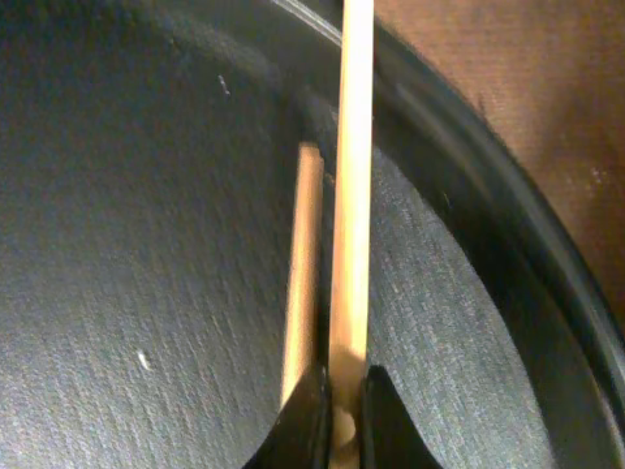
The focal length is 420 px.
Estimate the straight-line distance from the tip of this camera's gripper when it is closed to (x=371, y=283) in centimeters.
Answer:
2.6

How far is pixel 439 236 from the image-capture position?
0.329 feet

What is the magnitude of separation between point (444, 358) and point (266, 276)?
0.048 meters

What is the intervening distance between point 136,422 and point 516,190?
0.107 metres

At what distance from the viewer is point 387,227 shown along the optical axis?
0.102 meters

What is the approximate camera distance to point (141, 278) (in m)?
0.108

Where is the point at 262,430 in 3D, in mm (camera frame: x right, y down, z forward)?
(-12, 48, 105)

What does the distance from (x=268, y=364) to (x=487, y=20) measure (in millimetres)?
102

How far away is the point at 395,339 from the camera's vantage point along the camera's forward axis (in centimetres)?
10.3

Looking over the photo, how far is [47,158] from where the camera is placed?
0.110 meters

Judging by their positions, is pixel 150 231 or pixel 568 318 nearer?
pixel 568 318

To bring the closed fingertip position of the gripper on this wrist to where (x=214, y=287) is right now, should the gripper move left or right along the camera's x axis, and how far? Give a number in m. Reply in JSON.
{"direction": "left", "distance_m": 0.029}

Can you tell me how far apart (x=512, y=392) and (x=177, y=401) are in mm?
83

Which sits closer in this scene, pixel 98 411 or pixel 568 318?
pixel 568 318

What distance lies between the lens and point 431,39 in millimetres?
104

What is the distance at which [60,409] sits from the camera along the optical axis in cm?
11.0

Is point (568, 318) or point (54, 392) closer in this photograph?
point (568, 318)

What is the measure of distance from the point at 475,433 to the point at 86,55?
0.443 ft

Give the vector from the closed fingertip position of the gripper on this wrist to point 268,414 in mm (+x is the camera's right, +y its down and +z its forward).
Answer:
(-16, 10, 10)

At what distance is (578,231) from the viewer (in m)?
0.101

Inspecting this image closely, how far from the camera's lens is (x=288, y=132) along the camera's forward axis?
0.103 m

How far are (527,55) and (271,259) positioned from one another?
81 mm

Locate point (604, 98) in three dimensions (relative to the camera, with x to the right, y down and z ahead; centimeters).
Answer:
(7.2, -3.4, 9.9)

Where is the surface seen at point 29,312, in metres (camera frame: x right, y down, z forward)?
(-0.071, 0.020, 0.110)
